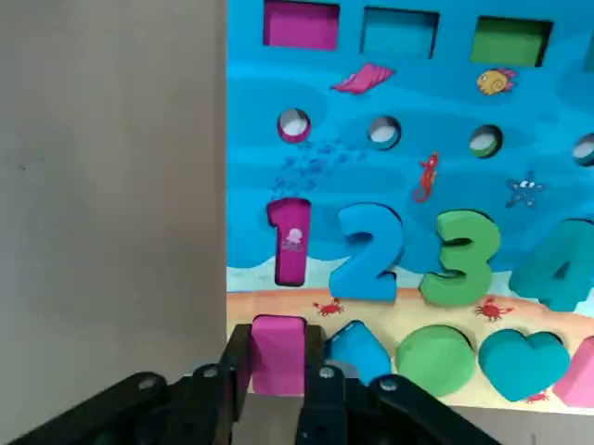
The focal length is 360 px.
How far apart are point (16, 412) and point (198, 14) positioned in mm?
210

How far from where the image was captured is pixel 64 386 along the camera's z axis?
17.8 cm

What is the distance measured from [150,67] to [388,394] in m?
0.133

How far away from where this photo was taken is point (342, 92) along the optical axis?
0.117 meters

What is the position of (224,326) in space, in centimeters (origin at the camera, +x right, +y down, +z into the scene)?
(-3.4, 4.6, 16.5)

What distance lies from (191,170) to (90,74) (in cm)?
4.9

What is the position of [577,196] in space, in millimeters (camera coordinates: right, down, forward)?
(100, -11, 128)

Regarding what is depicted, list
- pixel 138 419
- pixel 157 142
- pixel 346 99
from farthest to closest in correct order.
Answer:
pixel 157 142, pixel 346 99, pixel 138 419

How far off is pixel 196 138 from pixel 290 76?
4.5cm

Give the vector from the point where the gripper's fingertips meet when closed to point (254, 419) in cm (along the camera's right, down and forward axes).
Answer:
(-1.4, 4.8, 2.8)

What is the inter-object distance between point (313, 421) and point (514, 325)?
11.2cm

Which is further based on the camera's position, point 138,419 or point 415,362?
point 415,362

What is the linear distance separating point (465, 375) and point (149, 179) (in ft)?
0.505

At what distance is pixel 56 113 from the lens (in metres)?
0.135

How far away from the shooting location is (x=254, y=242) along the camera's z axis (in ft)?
0.449

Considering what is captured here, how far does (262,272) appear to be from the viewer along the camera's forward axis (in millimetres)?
142

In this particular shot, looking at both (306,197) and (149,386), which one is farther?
(306,197)

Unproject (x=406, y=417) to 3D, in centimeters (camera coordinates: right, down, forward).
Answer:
(2.7, 4.8, 8.9)

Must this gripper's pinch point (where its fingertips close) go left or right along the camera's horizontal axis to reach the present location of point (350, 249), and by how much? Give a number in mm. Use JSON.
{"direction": "right", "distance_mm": 28}

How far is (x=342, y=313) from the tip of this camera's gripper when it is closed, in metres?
0.032

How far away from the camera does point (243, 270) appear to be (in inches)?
5.57

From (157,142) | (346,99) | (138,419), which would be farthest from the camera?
(157,142)

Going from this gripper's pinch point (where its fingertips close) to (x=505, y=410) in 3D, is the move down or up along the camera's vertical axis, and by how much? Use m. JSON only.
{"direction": "down", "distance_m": 0.041}

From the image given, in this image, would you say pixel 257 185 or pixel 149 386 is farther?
pixel 257 185

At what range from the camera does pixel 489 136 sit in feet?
0.406

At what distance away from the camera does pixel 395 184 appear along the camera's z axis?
12.7 centimetres

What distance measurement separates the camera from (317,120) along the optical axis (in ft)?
0.394
